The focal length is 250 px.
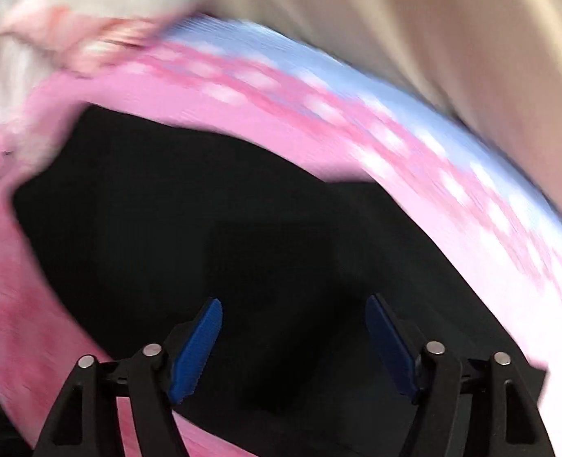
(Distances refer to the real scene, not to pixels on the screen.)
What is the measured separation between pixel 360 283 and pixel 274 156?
0.123 m

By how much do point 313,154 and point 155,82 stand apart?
0.236 m

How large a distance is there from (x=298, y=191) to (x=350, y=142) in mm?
108

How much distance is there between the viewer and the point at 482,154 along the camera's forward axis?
29.9 cm

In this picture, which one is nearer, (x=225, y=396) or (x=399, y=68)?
(x=225, y=396)

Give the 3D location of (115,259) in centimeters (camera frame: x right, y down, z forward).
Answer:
(-11.9, 2.1, 15.3)

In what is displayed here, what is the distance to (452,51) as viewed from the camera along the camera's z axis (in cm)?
20.3

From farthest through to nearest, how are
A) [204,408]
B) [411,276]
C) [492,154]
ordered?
[492,154], [411,276], [204,408]

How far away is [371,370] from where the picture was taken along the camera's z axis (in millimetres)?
146

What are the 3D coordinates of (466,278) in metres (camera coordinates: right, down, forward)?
(0.189, 0.051, 0.203)

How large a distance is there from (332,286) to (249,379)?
8.5 cm

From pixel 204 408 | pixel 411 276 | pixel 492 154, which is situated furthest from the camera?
pixel 492 154

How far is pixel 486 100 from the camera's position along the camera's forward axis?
22.0 centimetres

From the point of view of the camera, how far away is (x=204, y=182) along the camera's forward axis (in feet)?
0.617

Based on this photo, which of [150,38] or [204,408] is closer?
[204,408]

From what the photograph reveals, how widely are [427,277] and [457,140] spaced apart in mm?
260

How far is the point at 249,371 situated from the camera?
13.8 centimetres

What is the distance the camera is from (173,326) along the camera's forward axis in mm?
142

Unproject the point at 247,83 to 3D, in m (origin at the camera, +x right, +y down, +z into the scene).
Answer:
(-0.044, -0.184, 0.281)

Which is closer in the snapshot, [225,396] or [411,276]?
[225,396]

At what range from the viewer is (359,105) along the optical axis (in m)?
0.295

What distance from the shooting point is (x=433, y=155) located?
0.907ft

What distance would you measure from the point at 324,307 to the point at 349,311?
0.019 meters
